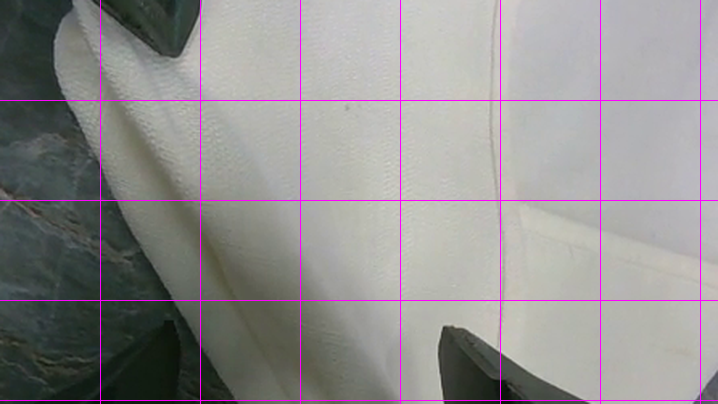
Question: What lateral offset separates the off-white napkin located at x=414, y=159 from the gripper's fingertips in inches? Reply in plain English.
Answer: Centering the tool tip on the off-white napkin located at x=414, y=159 calls for a sideways translation of 1.3 in to the right.

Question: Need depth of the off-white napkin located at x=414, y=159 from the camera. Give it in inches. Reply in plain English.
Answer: Along the camera's viewing axis, the off-white napkin located at x=414, y=159 is 7.8 in out.

